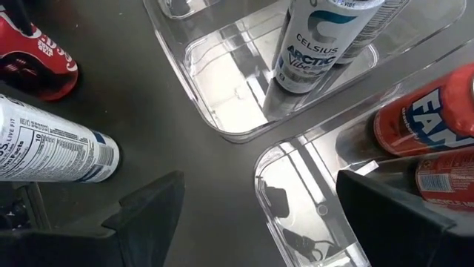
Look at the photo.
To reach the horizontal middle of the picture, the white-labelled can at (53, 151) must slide right.
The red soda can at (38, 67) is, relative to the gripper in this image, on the left.
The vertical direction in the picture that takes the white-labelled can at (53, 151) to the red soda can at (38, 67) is up.
